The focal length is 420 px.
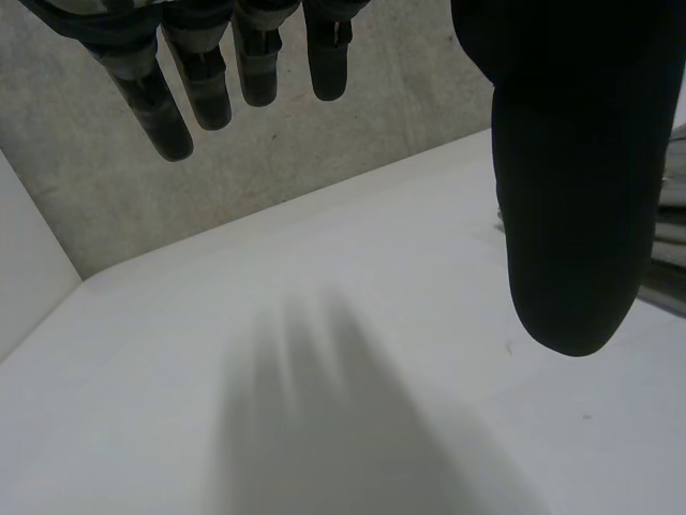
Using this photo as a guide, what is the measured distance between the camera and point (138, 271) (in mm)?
575

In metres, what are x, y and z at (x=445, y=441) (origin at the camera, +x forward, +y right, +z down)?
(0.171, 0.041, 0.074)

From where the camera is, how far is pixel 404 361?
0.226 metres

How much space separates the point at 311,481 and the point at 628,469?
116 millimetres

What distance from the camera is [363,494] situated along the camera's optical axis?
161mm

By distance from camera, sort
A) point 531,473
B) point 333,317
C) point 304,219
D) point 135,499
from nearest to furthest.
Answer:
point 531,473 < point 135,499 < point 333,317 < point 304,219

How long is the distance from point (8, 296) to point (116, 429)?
0.340m

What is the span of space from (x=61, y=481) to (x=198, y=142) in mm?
502

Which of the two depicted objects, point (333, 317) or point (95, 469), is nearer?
point (95, 469)

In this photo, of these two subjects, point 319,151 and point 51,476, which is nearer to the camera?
point 51,476

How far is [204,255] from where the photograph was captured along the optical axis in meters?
0.541

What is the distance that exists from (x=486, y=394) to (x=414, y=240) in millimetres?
196

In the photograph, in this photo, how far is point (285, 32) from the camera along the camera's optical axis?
60.1 centimetres

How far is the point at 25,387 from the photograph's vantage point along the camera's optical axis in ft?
1.148

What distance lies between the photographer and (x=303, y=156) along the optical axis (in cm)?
66.4

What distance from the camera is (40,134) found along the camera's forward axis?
0.583 meters

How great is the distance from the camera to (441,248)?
336mm

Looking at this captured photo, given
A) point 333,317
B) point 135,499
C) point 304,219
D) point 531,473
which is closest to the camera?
point 531,473

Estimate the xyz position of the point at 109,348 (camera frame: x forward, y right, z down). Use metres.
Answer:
(0.367, -0.206, 0.076)

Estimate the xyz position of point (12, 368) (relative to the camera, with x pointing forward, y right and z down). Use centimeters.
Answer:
(40.3, -32.0, 10.4)

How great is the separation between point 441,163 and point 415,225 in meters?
0.223

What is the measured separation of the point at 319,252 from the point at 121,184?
39.0 cm
